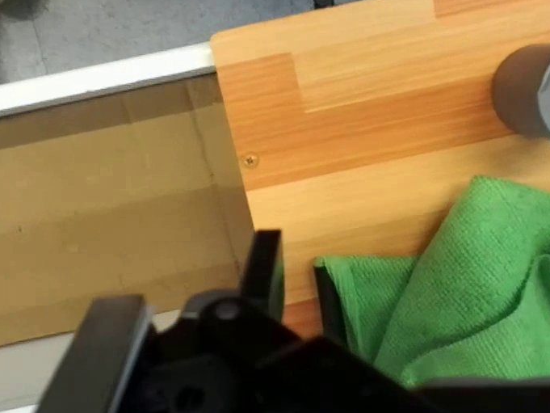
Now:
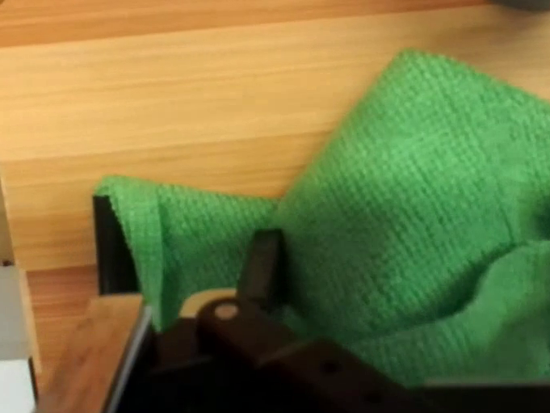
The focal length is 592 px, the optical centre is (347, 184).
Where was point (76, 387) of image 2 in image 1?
on the gripper
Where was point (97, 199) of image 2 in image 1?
[316, 267]
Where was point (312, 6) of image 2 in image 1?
[420, 147]
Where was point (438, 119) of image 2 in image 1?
[497, 203]
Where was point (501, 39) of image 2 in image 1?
[523, 150]
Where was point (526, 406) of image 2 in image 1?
on the gripper
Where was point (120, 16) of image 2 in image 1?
[318, 165]
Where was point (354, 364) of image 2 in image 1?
on the gripper
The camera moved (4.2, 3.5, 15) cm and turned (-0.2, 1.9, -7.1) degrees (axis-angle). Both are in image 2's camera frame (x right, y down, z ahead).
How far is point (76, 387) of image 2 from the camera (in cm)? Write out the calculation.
Same point in image 1: it moves with the camera, so can't triangulate
Estimated depth ~ 9.2 cm
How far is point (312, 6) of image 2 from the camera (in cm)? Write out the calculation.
Same point in image 1: (420, 147)
Lens distortion: small
Without the rotation = (420, 147) rotated by (0.2, -1.9, 7.1) degrees = (404, 153)
Shift in y = 153 - 6 = 147 px
Pixels from centre = 153 - 184 = -31 px
Depth = (focal length * move down - pixels from centre * move ahead) / shift = (592 * 3.5 - (-31) * 15) / 147 = (2072 - (-465)) / 147 = 2537 / 147 = 17.3 cm
